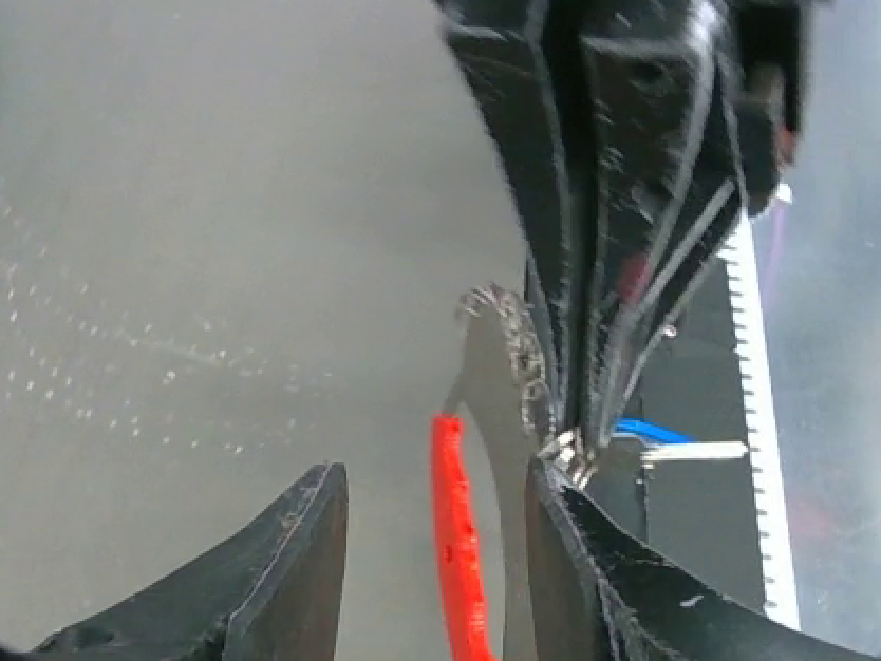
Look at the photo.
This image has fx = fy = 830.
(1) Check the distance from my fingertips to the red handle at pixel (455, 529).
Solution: 14.1cm.
